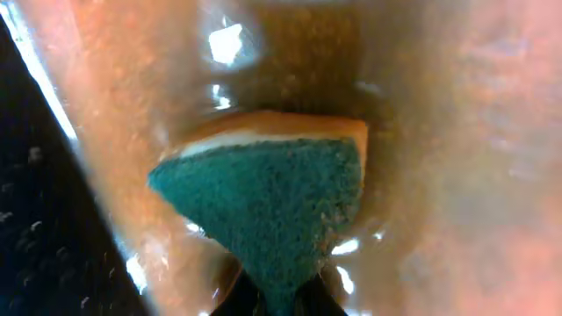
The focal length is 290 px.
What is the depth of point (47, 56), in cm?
7.9
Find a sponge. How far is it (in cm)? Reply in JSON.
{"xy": [273, 202], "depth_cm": 6.5}
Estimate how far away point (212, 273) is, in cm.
10.7
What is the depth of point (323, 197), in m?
0.07
